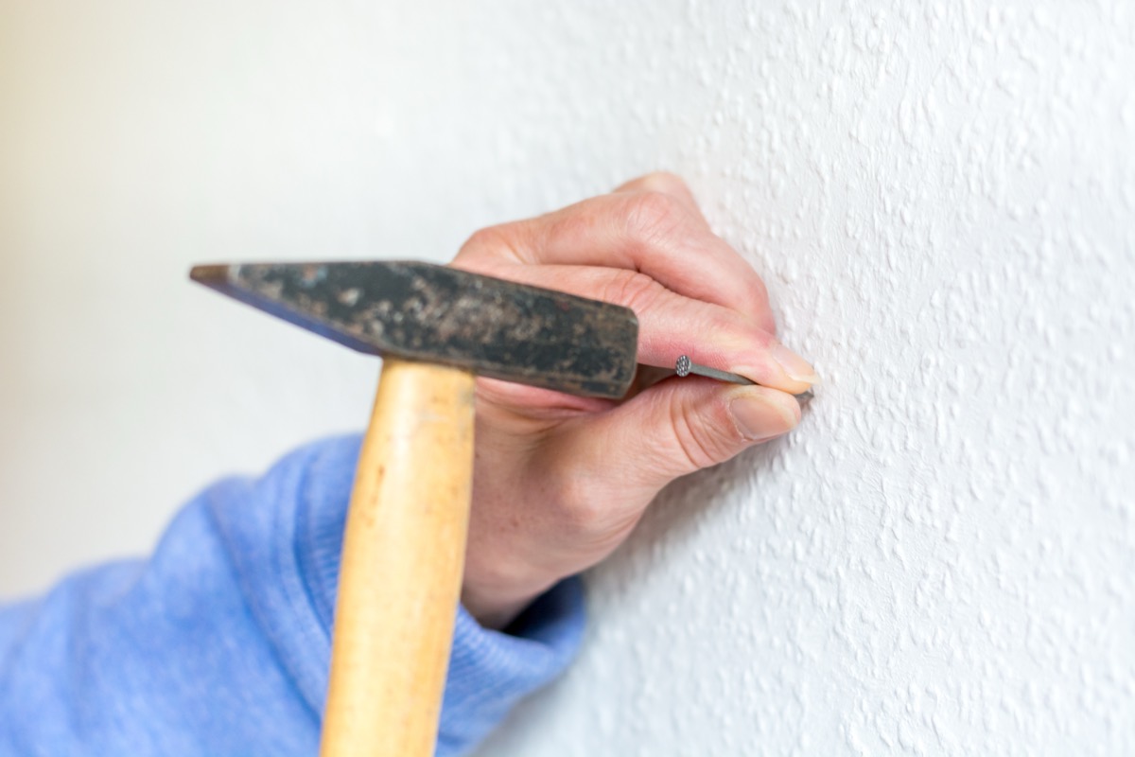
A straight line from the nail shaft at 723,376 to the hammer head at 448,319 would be 77 mm long.
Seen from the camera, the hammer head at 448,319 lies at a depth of 303 mm.
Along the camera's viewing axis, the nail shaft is 345 mm out.
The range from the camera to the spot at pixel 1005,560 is 322 mm.
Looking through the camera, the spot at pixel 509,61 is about 496 mm away.
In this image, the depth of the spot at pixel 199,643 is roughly 486 mm.
